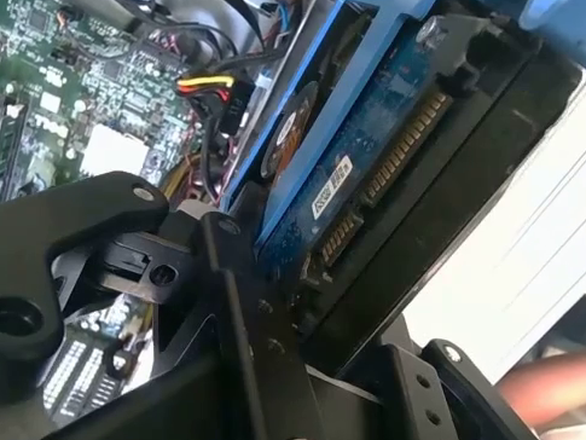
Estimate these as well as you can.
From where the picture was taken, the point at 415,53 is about 9.5 centimeters away.
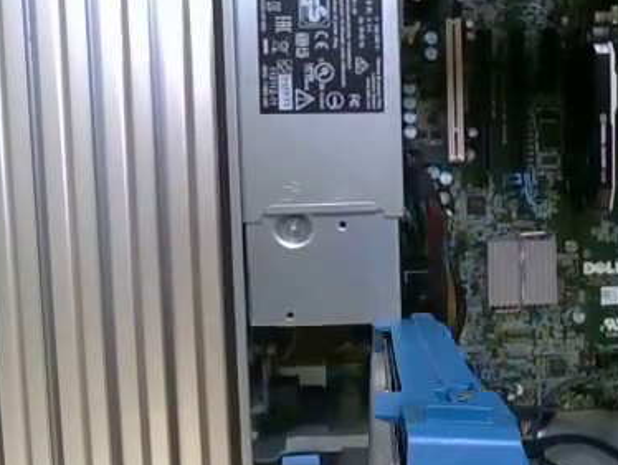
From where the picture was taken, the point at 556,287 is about 40.1 centimeters away.
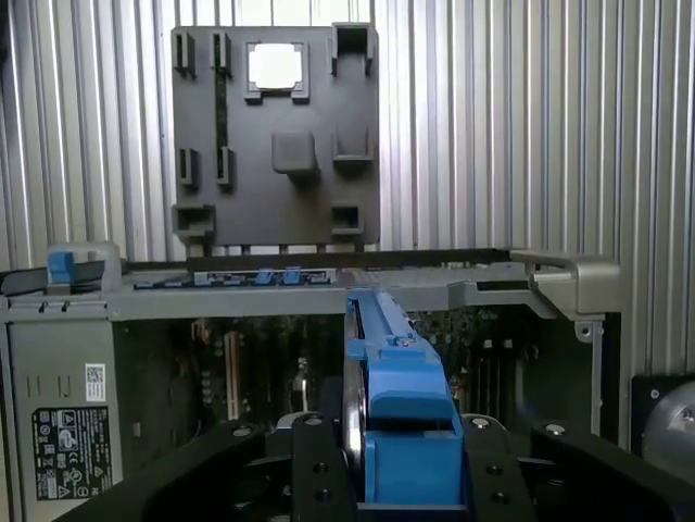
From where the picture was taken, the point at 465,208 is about 44.9 centimeters away.
